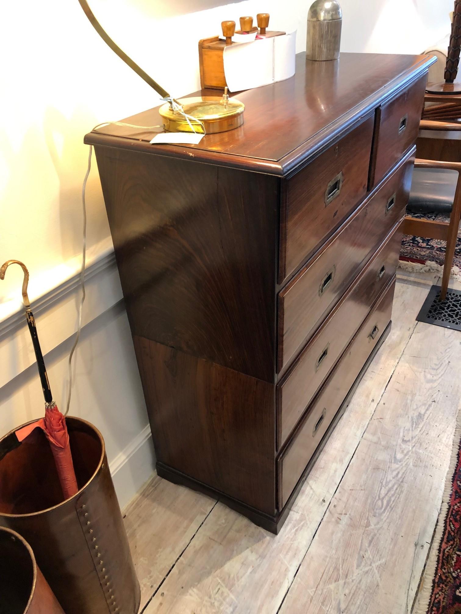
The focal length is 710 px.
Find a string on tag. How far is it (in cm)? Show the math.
Pixel: (183, 113)
Endpoints: (165, 96), (204, 132)
Size in pixels = √((204 - 165)² + (132 - 96)²) = 53 px
Real size ≈ 12.8 cm
Distance = focal length × real size / size in pixels = 710 × 12.8 / 53 = 171.5 cm
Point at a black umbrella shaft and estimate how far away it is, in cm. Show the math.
Pixel: (39, 357)
Endpoints: (27, 311), (50, 401)
Size in pixels = √((50 - 27)² + (401 - 311)²) = 93 px
Real size ≈ 22.6 cm
Distance = focal length × real size / size in pixels = 710 × 22.6 / 93 = 172.5 cm
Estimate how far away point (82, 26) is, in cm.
175.2
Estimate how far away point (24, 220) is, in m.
1.734
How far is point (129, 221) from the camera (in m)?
1.836
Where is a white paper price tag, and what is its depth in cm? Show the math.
Pixel: (177, 138)
Endpoints: (151, 139), (202, 138)
Size in pixels = √((202 - 151)² + (139 - 138)²) = 51 px
Real size ≈ 11.7 cm
Distance = focal length × real size / size in pixels = 710 × 11.7 / 51 = 162.9 cm
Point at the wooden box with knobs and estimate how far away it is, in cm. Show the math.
Pixel: (219, 45)
Endpoints: (200, 75), (268, 13)
Size in pixels = √((268 - 200)² + (75 - 13)²) = 92 px
Real size ≈ 26.8 cm
Distance = focal length × real size / size in pixels = 710 × 26.8 / 92 = 206.8 cm
